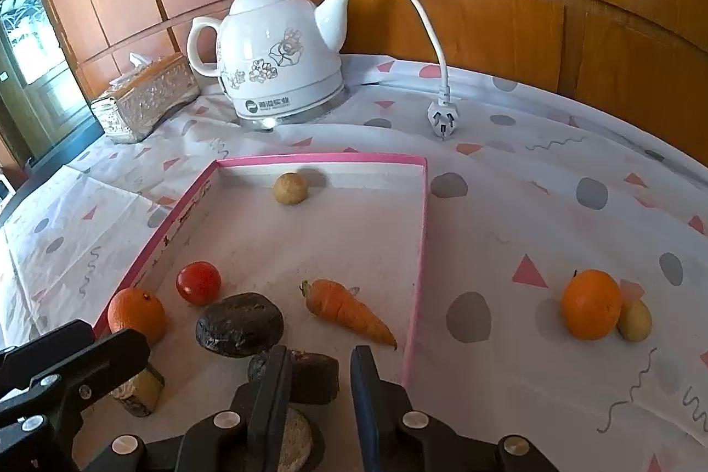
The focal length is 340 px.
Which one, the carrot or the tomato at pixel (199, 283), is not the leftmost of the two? The carrot
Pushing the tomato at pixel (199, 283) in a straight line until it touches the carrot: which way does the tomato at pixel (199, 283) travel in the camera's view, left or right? Right
